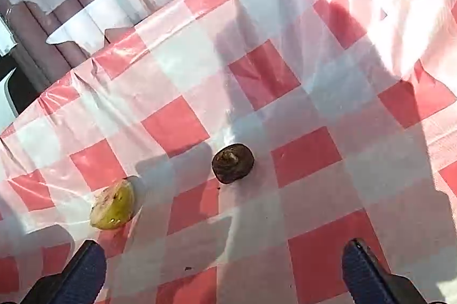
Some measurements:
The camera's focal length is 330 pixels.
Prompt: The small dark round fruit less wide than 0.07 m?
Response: yes

